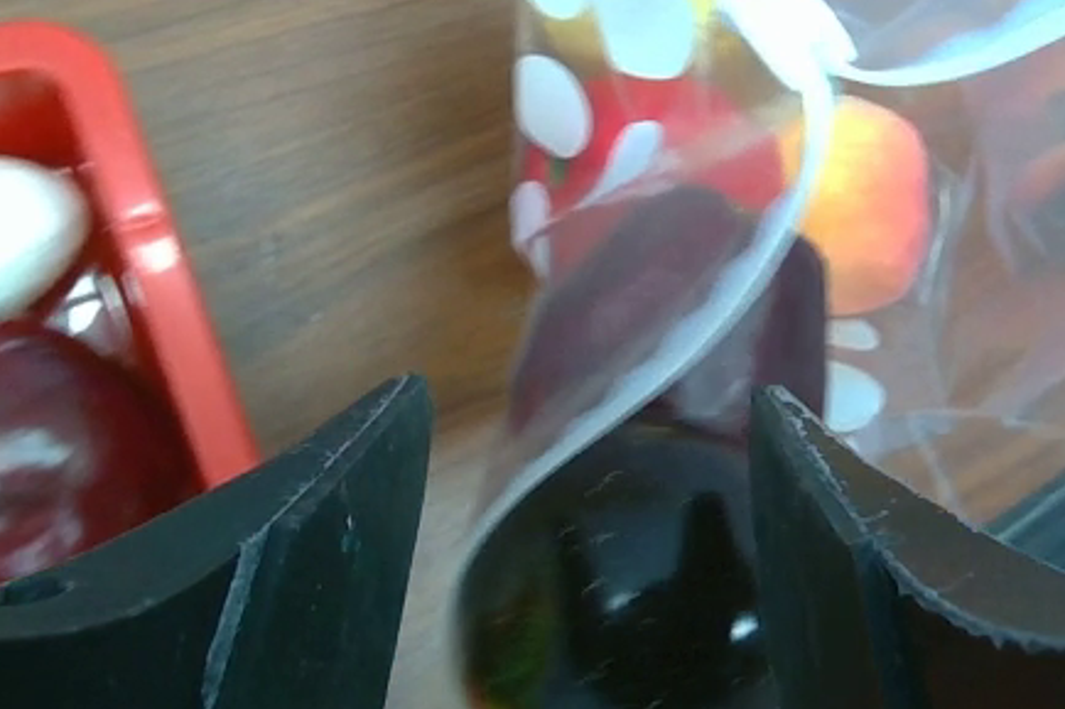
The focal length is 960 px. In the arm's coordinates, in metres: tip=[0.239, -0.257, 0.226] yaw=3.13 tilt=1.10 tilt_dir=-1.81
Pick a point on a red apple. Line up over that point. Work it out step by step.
Red apple: at (11, 447)
Spot straight below the gripper: (360, 427)
Gap right in the picture ≈ -0.094 m
Gap up in the picture ≈ -0.008 m
Picture right, in the arm's axes = (cos(yaw), sin(yaw)) = (cos(3.13), sin(3.13)) = (-1.000, 0.012)
Picture up, in the arm's axes = (-sin(yaw), cos(yaw)) = (-0.012, -1.000)
Move = gap right × picture right + gap up × picture up = -0.094 × (-1.000, 0.012) + (-0.008) × (-0.012, -1.000) = (0.094, 0.007) m
Target = tip + move = (0.239, -0.257) + (0.094, 0.007) = (0.333, -0.250) m
Distance to move = √(0.094² + 0.007²) = 0.094 m
Lined up before moving (within 0.02 m)? 0.094 ≥ 0.02, so no
